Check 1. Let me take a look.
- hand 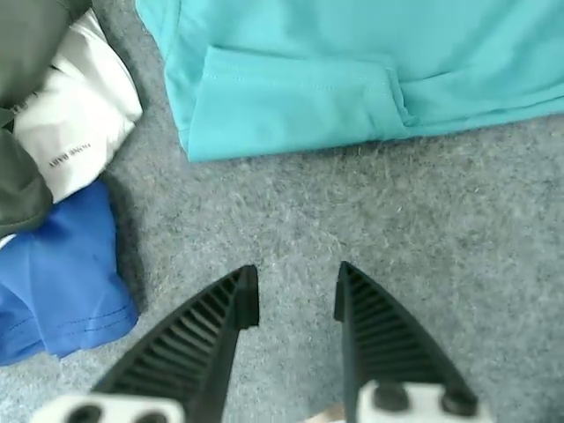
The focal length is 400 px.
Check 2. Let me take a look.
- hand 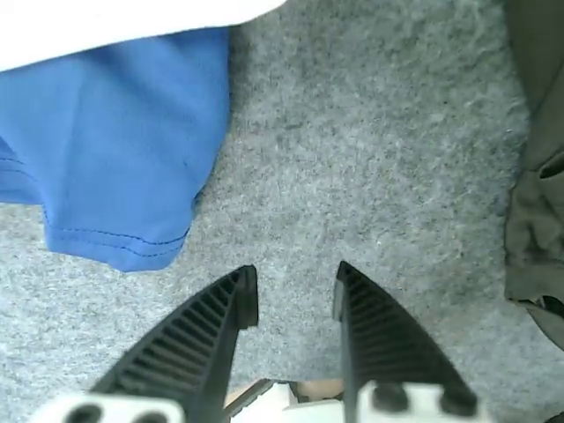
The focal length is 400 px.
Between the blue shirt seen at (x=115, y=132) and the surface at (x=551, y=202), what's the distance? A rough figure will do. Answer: 0.18 m
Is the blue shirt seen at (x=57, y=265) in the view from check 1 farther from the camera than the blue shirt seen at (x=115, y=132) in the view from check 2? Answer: yes
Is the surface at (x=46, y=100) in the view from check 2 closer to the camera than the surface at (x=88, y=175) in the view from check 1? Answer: yes
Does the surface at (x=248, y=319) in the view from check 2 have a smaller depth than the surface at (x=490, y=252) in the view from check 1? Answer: yes
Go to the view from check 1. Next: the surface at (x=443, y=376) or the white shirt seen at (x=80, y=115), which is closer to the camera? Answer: the surface at (x=443, y=376)
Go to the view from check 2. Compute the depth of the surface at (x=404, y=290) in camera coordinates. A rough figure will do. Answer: 0.22 m
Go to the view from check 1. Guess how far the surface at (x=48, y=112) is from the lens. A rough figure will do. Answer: 0.23 m
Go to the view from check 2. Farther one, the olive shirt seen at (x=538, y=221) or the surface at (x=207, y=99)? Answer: the olive shirt seen at (x=538, y=221)
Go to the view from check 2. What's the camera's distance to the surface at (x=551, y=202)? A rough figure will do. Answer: 0.18 m
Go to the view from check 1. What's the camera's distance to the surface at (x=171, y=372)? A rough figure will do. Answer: 0.09 m
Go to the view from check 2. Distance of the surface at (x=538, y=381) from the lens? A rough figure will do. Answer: 0.26 m
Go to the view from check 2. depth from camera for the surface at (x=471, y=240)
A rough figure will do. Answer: 0.20 m
